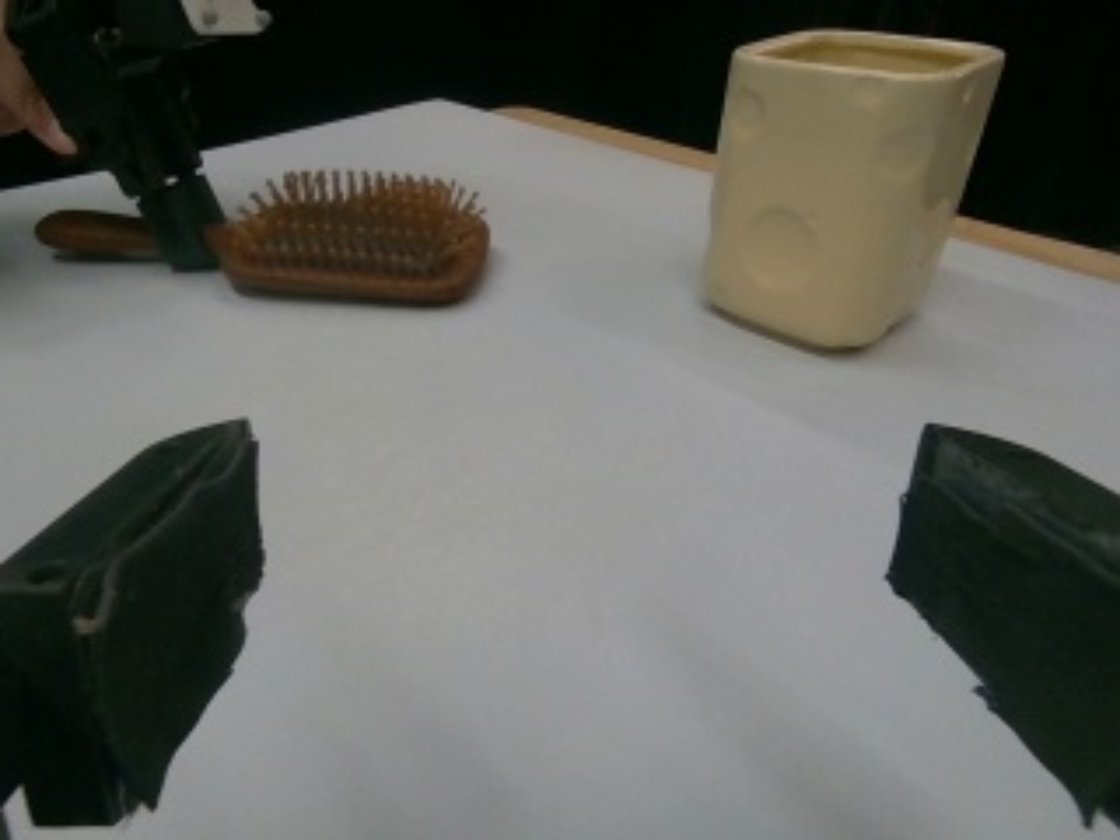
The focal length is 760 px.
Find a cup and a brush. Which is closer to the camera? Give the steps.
Cup: at (841, 173), depth: about 27.3 cm
Brush: at (355, 239), depth: about 35.8 cm
Comparison: 27.3 < 35.8
Closer to the camera: cup
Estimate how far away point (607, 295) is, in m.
0.368
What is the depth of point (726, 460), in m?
0.262
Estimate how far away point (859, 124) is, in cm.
26.2
